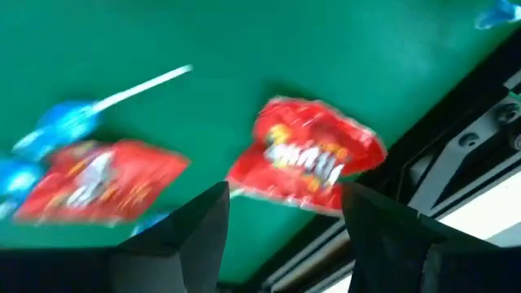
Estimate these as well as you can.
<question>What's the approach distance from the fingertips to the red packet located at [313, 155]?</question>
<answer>4.4 centimeters</answer>
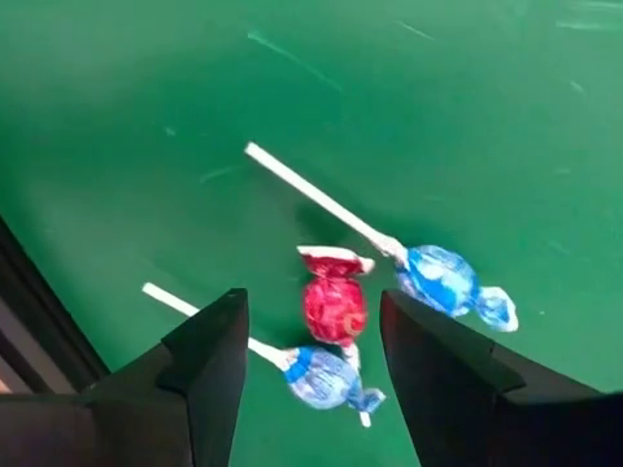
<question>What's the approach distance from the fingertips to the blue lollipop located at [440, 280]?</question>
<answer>0.9 centimeters</answer>
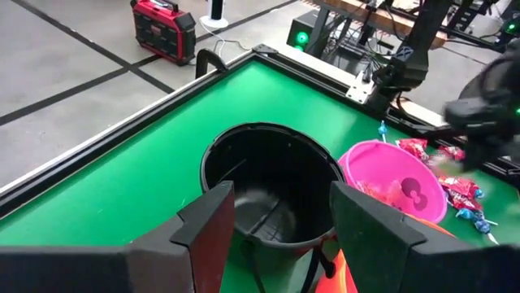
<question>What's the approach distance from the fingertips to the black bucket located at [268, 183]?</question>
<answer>28.5 centimeters</answer>
